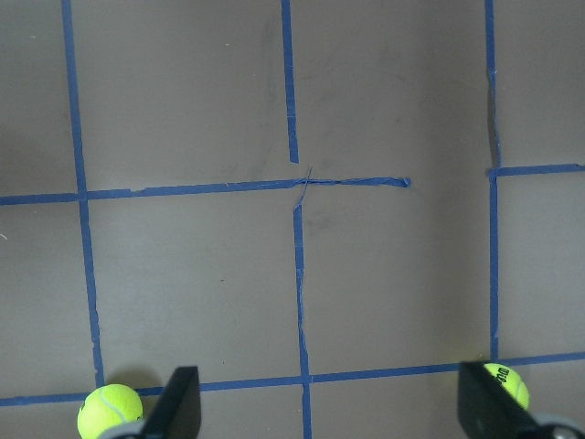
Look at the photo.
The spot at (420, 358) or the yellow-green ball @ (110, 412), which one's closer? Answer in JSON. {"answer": "yellow-green ball @ (110, 412)"}
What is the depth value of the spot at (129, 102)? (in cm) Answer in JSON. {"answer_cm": 47.6}
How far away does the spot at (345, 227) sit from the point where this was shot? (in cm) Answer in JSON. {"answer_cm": 50.3}
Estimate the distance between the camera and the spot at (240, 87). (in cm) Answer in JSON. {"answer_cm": 48.2}
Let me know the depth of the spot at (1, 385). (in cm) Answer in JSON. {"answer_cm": 49.7}
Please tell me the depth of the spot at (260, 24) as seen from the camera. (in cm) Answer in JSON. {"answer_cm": 47.7}
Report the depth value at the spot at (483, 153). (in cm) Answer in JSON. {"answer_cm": 50.5}
